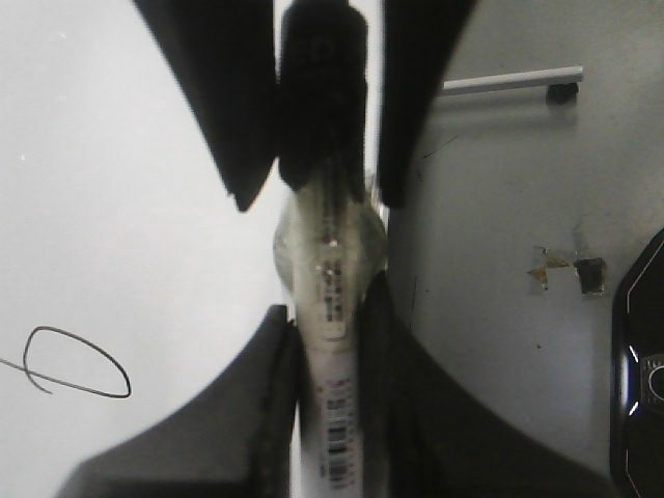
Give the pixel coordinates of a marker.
(332, 416)
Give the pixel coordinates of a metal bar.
(508, 82)
